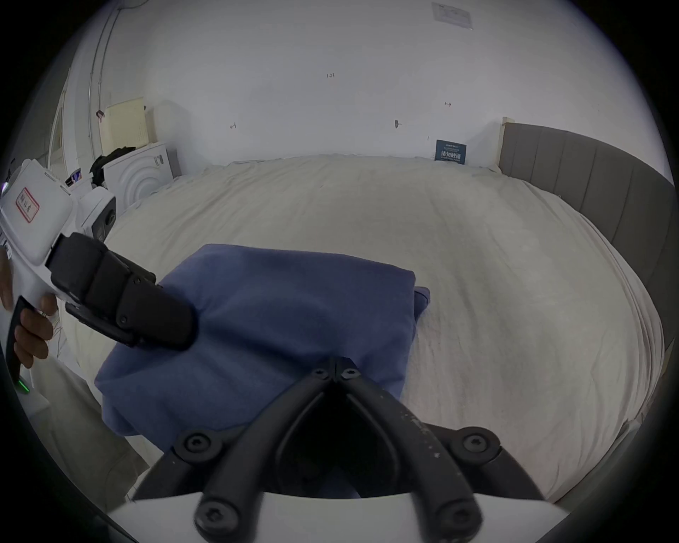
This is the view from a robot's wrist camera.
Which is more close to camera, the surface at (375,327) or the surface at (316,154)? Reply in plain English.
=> The surface at (375,327).
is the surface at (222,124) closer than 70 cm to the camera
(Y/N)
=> N
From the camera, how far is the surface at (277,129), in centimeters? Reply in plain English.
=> The camera is 92.7 cm from the surface at (277,129).
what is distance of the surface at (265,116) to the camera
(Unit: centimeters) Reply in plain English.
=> Close to 88.1 cm.
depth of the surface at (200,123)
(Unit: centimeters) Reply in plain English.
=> Maybe 90.2 cm.
